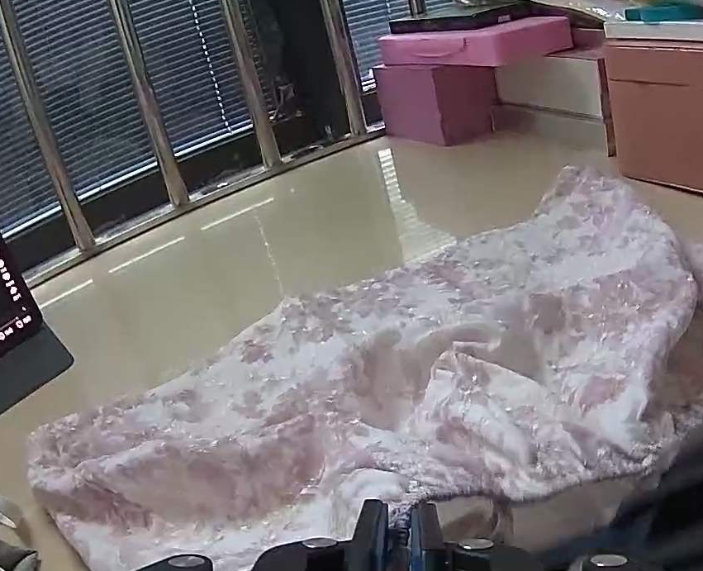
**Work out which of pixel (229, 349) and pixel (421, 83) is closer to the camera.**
Pixel (229, 349).

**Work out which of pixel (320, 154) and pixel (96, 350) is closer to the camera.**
Pixel (96, 350).

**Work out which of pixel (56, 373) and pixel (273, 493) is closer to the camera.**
Pixel (273, 493).

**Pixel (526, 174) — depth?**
0.596 m.

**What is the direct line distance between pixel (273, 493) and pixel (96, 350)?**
0.272 m.

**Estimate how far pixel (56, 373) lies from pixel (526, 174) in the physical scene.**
0.477 m.

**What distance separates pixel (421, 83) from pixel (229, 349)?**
0.450 m.

